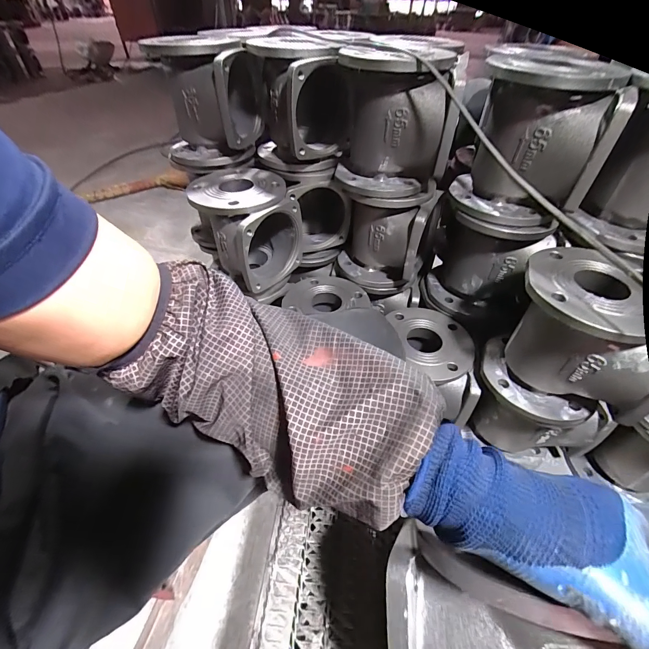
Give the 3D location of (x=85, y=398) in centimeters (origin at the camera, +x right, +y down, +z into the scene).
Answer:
(-20.0, 6.2, 29.1)

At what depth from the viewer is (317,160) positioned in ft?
2.18

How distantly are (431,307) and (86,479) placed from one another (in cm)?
60.8

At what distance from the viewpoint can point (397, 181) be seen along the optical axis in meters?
0.62

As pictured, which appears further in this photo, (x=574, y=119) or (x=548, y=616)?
(x=574, y=119)

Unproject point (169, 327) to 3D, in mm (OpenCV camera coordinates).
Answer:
(-92, 2, 206)

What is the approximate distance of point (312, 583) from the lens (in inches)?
14.89

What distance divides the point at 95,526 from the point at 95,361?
6.43 inches

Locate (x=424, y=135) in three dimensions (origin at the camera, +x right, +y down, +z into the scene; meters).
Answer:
(0.160, -0.302, 0.554)

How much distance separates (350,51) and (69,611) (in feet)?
2.26

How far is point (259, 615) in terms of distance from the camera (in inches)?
14.16

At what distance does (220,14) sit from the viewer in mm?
1554

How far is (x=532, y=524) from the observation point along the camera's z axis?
0.531ft

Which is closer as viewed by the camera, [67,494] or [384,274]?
[67,494]

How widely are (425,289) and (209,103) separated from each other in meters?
0.54

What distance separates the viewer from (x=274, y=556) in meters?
0.39

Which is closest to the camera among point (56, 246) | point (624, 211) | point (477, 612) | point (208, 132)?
point (56, 246)

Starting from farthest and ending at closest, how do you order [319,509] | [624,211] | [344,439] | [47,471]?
1. [624,211]
2. [319,509]
3. [47,471]
4. [344,439]

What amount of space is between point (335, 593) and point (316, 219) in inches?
29.25

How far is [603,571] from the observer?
0.490 feet

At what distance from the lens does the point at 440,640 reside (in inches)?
8.83

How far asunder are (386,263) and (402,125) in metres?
0.26

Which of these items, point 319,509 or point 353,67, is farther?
point 353,67
